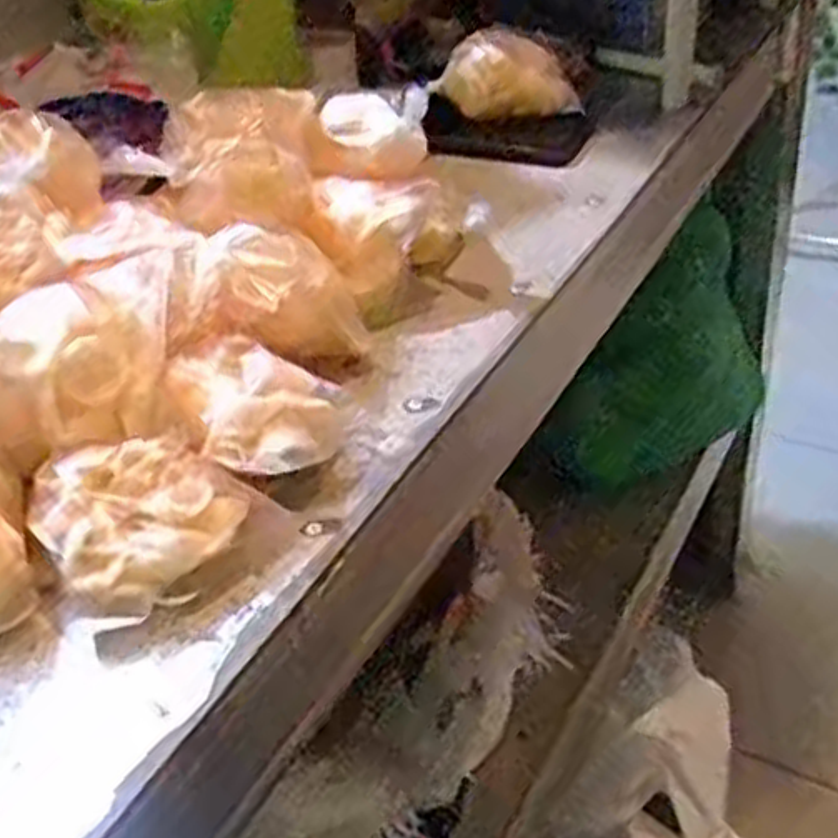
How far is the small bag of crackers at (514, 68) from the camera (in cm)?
82.9
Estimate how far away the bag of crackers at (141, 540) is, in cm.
49.5
